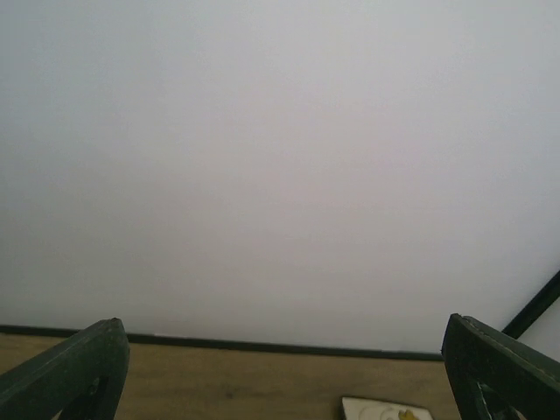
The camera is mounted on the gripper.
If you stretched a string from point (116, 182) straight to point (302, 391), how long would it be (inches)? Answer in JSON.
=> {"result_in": 19.8}
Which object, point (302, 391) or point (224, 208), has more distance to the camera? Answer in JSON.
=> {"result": "point (302, 391)"}
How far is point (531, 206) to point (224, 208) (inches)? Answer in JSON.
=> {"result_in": 24.7}
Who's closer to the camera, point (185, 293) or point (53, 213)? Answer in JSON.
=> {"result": "point (53, 213)"}
